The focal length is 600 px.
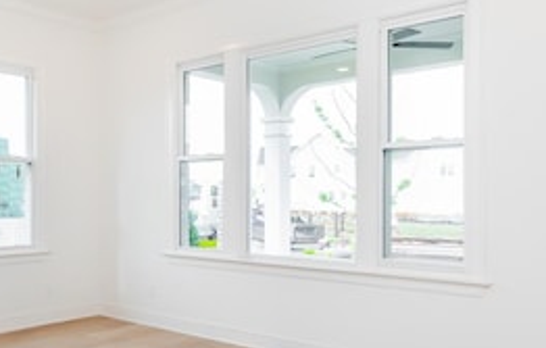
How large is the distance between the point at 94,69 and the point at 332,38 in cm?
262

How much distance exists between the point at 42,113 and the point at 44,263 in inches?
57.6

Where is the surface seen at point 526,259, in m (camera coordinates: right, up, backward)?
(1.45, -0.52, -3.93)

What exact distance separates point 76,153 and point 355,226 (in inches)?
115

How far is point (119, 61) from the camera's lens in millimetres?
6029

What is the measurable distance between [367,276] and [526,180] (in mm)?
1173

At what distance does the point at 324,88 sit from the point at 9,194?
2982 mm

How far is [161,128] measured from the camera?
5663 mm

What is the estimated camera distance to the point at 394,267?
4.40 m

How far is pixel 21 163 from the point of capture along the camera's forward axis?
17.6ft

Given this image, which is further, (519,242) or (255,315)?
(255,315)

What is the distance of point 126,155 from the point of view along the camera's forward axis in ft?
19.4

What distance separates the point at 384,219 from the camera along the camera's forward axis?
450 cm

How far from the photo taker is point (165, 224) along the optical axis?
561 centimetres

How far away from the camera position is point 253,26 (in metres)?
5.13

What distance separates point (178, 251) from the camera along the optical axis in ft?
18.0

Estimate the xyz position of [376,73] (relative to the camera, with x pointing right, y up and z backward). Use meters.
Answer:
(0.68, 0.70, -4.53)

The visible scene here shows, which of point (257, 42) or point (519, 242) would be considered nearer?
point (519, 242)

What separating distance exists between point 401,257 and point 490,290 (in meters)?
0.62

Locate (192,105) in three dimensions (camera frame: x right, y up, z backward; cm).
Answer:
(-78, 64, -564)

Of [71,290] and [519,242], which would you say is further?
[71,290]
